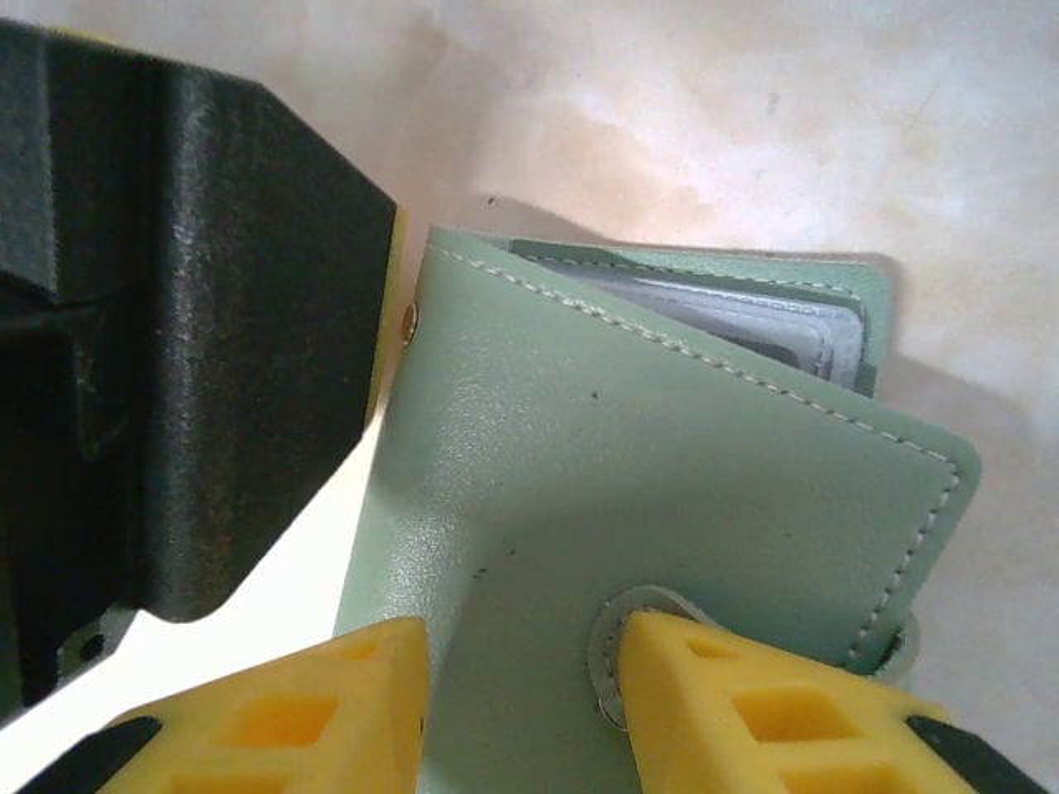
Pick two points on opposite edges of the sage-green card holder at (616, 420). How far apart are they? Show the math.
Real size ≈ 8.1 cm
Edges: (364, 505), (938, 550)
Size in the image = sqrt((938 - 364)^2 + (550 - 505)^2) = 576 px
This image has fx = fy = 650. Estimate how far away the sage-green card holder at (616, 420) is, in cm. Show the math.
Distance from the camera = focal length * real size / size in the image = 650 * 8.1 / 576 = 9.1 cm
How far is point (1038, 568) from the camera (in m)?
0.087
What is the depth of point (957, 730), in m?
0.062
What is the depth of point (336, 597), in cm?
12.0
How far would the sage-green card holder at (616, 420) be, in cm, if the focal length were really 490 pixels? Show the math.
Distance from the camera = focal length * real size / size in the image = 490 * 8.1 / 576 = 6.9 cm
